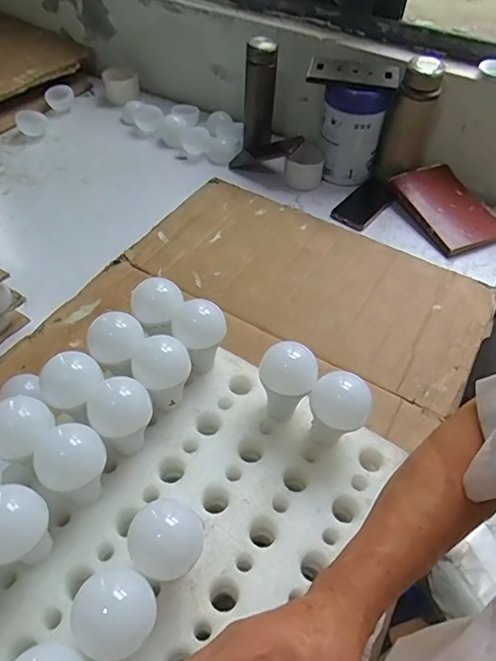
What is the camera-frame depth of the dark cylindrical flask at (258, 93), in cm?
106.0
